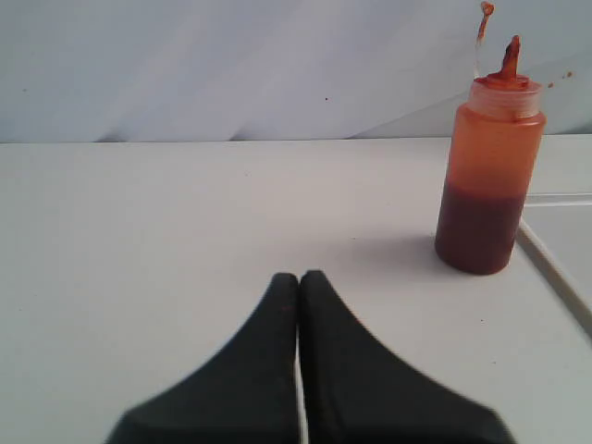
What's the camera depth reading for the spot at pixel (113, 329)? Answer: 35.9 centimetres
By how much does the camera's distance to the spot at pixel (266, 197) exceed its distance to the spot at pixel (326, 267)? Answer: 11.6 centimetres
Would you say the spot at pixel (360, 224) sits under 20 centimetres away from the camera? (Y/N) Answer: N
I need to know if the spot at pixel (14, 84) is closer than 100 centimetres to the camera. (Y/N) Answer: Y
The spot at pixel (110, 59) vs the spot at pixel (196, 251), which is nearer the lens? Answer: The spot at pixel (196, 251)
